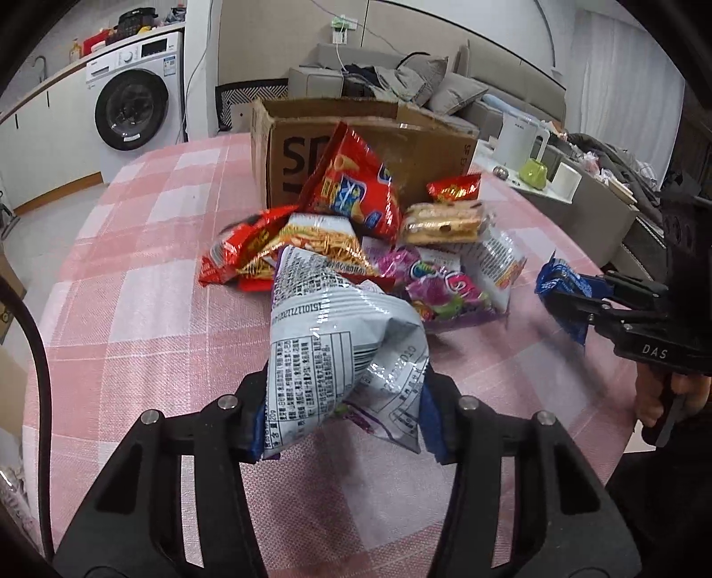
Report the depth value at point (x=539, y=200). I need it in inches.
35.3
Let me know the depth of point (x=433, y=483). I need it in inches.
5.1
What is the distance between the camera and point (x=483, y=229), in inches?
8.3
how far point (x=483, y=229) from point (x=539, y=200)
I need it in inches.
39.3
